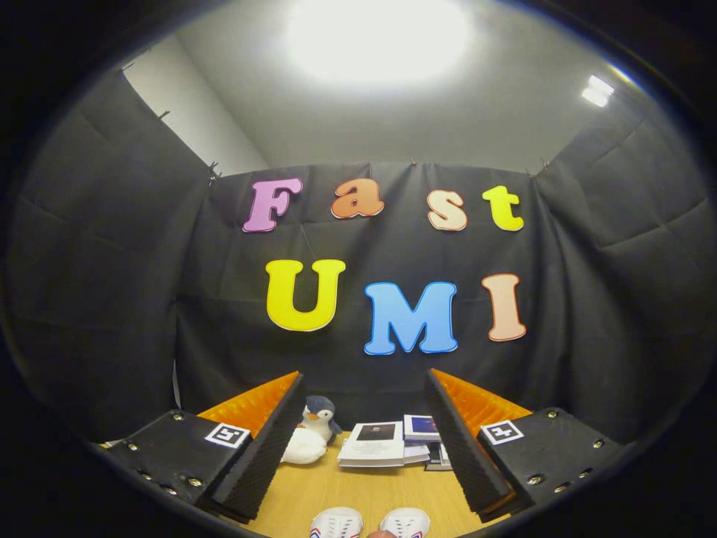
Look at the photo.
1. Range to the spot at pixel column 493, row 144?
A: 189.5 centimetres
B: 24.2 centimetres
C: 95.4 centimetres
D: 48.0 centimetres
A
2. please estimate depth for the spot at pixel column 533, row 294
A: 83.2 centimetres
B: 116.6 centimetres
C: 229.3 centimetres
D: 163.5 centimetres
A
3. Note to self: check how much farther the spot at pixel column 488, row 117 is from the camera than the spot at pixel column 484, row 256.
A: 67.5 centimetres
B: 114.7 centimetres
A
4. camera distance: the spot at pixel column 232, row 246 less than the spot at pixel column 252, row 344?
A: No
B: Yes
A
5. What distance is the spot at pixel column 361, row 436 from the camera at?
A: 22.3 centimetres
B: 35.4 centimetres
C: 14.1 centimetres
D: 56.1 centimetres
D
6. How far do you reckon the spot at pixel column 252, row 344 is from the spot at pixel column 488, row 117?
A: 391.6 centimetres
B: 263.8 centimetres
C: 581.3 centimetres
B
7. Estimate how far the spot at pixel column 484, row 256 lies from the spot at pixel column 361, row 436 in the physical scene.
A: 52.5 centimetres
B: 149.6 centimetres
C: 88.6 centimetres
C
